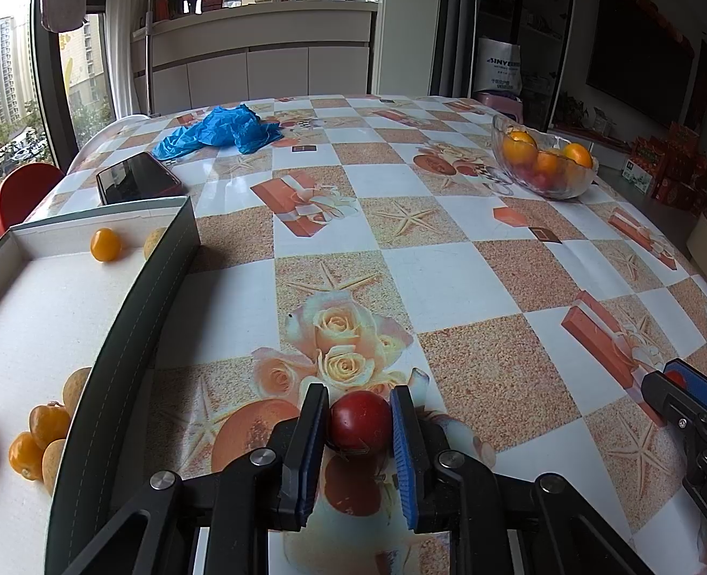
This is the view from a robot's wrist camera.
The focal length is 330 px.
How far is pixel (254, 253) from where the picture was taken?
Looking through the camera, pixel (254, 253) is about 194 millimeters away.
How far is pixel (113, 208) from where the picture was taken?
Looking through the camera, pixel (113, 208) is about 179 millimeters away.
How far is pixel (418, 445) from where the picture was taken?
Looking through the camera, pixel (418, 445) is about 83 millimeters away.
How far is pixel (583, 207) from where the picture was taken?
Looking through the camera, pixel (583, 207) is about 288 millimeters away.
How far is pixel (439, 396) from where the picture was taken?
Looking through the camera, pixel (439, 396) is about 130 millimeters away.
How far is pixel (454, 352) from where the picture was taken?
Looking through the camera, pixel (454, 352) is about 147 millimeters away.
